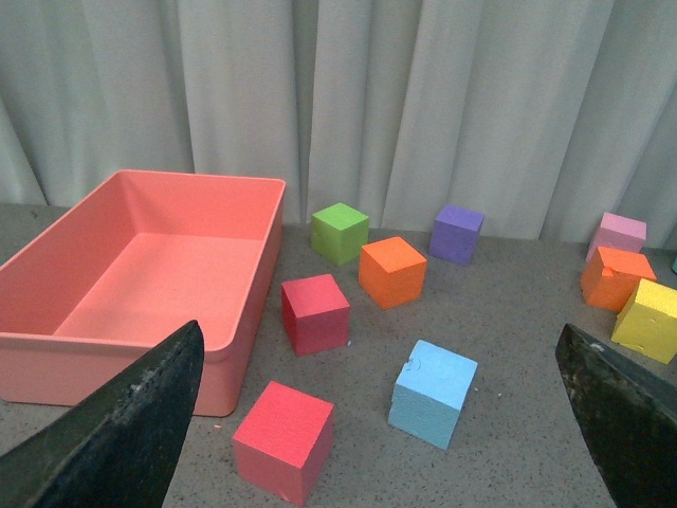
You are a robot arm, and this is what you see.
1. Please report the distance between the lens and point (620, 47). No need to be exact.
22 inches, roughly.
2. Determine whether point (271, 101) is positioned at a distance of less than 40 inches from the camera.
yes
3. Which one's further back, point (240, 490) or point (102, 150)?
Probably point (102, 150).
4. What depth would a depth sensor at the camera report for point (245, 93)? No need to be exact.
Looks like 24 inches.
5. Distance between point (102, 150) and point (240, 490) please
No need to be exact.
It comes to 23 inches.
